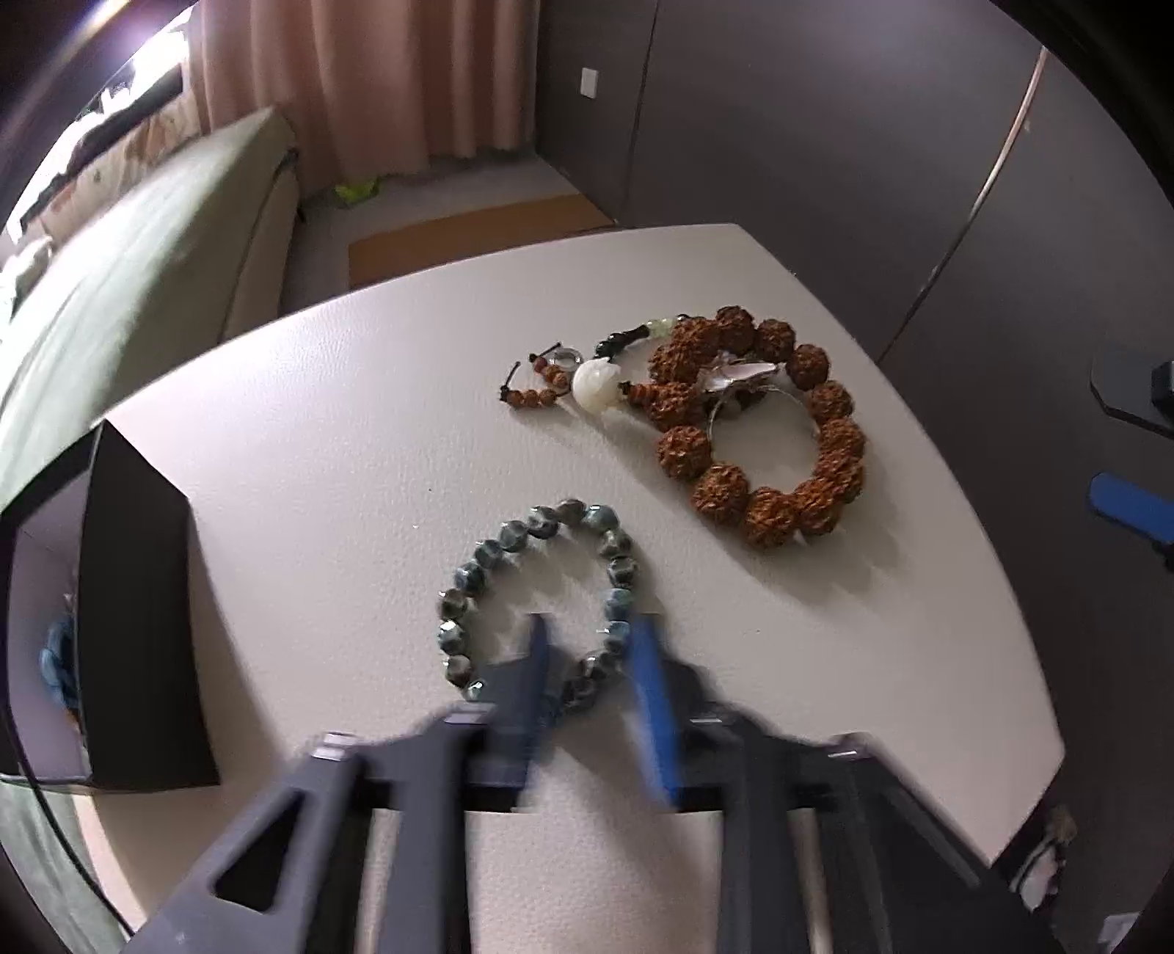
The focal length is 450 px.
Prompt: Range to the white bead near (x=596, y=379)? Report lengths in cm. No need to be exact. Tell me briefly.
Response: The white bead near (x=596, y=379) is at a depth of 14 cm.

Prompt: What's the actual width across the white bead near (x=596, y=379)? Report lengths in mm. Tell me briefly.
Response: The white bead near (x=596, y=379) is roughly 15 mm across.

